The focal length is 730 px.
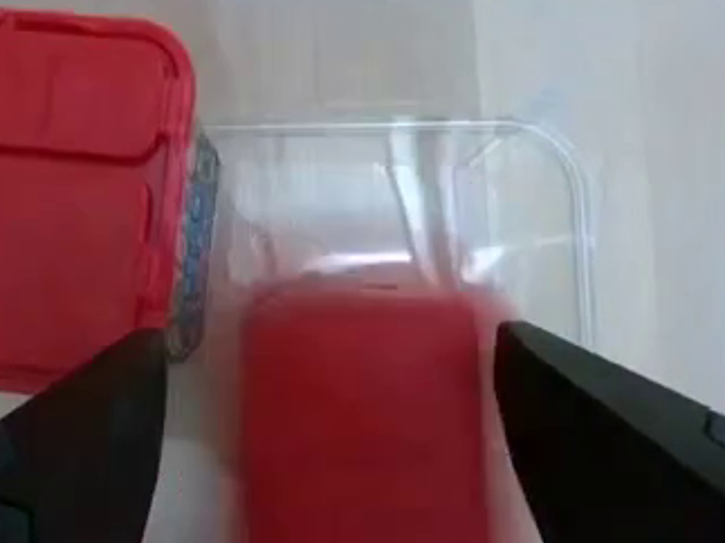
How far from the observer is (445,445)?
0.12 metres

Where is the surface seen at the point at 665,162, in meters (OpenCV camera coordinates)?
(0.085, -0.031, 0.220)

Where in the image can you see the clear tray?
(703, 72)

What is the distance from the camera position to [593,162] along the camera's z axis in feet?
0.71

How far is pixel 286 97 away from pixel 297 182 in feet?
0.08

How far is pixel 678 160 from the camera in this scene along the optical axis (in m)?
0.22

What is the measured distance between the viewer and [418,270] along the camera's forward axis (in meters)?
0.21

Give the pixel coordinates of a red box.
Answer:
(371,443)

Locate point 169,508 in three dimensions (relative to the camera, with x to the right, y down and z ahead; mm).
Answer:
(-53, 65, 197)

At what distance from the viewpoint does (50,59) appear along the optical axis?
115 mm

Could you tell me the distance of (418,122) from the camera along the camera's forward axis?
211mm

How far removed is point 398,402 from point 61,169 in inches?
2.60

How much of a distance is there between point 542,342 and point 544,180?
4.71 inches

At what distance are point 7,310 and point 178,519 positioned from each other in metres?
0.11

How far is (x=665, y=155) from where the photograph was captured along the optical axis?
220 millimetres

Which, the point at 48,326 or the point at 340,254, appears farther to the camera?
the point at 340,254

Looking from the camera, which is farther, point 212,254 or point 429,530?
point 212,254

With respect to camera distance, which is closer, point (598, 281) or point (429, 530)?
point (429, 530)

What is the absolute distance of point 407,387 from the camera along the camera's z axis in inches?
4.61
